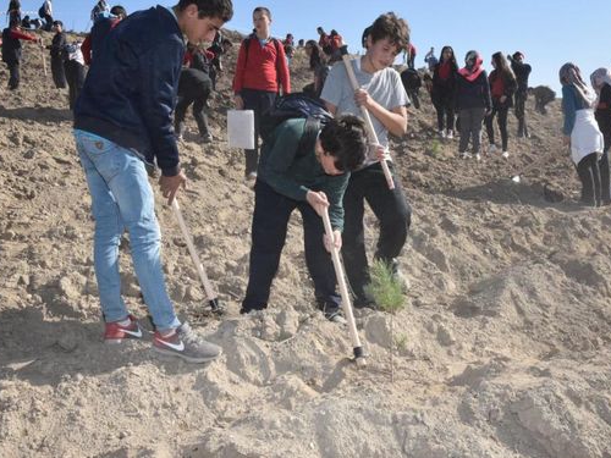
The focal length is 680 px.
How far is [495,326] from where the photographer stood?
452cm

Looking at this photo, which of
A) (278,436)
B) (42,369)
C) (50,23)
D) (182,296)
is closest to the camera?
(278,436)

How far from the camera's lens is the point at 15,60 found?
11.1 metres

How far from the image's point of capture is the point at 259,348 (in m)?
3.53

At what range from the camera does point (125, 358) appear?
343 cm

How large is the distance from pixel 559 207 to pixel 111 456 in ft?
23.1

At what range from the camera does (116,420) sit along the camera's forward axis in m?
3.09

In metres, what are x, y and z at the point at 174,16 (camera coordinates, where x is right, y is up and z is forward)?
(-0.59, 0.96, 3.08)

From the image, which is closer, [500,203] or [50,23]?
[500,203]

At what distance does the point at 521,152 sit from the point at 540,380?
9.54 m

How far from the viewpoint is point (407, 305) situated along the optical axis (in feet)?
14.7

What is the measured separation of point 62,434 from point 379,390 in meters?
1.45

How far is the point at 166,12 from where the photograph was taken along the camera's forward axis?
3.07m

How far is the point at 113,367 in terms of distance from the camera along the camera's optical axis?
3.39 metres

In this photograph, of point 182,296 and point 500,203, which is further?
point 500,203

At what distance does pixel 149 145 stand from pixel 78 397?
1.21 metres

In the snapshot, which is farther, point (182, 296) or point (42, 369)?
point (182, 296)

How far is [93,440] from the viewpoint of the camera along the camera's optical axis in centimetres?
298

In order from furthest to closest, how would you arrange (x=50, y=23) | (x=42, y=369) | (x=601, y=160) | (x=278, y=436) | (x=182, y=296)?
(x=50, y=23) → (x=601, y=160) → (x=182, y=296) → (x=42, y=369) → (x=278, y=436)

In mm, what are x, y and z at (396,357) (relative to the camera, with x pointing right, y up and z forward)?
(511, -719, 3780)

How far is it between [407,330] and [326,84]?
1.60m

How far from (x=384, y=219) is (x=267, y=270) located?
83cm

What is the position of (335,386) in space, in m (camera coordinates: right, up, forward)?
(0.15, -0.79, 3.39)
